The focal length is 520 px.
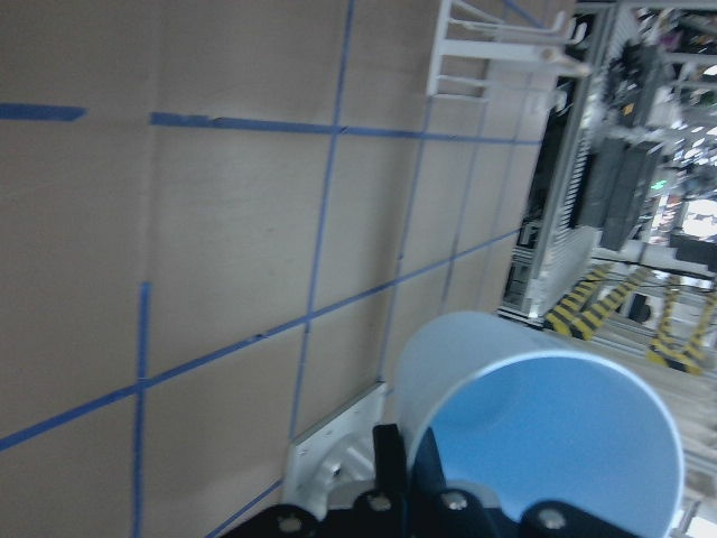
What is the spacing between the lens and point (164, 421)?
51.8cm

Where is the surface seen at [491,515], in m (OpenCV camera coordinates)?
(0.028, 0.054, 0.114)

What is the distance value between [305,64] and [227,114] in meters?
0.120

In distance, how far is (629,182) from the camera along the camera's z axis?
190.4cm

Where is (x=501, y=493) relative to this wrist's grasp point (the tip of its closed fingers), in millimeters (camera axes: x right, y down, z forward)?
(39, 24, 31)

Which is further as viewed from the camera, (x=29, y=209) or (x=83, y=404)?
(x=83, y=404)

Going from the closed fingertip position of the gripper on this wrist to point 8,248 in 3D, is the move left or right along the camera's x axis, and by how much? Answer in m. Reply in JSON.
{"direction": "left", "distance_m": 0.252}

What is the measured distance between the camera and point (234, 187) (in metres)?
0.512

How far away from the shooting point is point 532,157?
1.369 meters

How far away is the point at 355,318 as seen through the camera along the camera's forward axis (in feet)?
2.622

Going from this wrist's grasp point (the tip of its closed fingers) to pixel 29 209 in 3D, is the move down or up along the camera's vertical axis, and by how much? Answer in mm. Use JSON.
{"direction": "up", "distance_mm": 100}

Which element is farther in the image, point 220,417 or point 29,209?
point 220,417

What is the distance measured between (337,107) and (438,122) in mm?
293

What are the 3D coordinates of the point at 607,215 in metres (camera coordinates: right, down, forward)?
(0.926, -0.208, 1.955)

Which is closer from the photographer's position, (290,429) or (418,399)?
(418,399)

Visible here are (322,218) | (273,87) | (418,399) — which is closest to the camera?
(418,399)

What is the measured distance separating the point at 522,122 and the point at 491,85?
10.40 inches

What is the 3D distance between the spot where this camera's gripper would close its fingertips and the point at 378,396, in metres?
0.789

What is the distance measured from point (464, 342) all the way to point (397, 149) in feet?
2.092

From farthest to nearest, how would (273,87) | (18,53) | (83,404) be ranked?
(273,87), (83,404), (18,53)

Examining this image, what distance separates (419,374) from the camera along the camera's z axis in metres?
0.168

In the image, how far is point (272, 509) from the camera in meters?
0.109

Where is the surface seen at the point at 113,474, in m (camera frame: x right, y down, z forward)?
(-0.230, 0.189, 0.482)

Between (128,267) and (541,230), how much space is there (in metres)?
1.679

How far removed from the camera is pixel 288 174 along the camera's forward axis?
22.67 inches

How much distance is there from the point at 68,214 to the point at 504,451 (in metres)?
0.342

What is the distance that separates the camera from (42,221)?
365 millimetres
